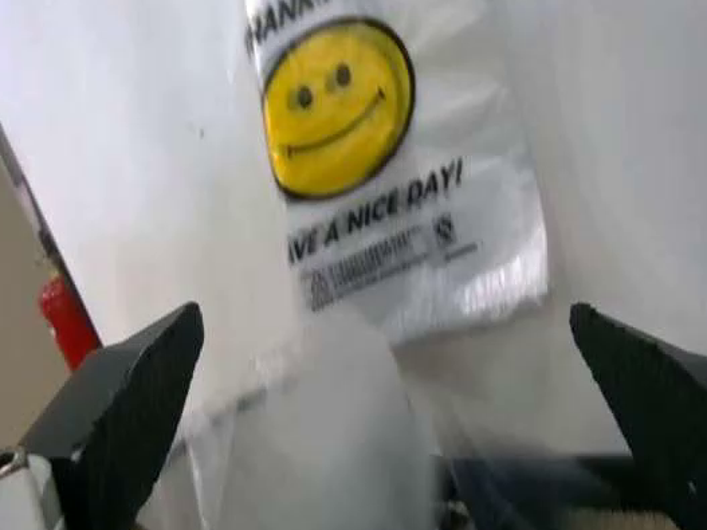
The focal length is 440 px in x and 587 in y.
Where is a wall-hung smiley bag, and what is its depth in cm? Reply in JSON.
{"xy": [401, 164], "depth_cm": 39.9}
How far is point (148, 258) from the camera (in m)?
0.751
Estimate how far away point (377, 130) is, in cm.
40.0
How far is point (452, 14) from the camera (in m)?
0.351
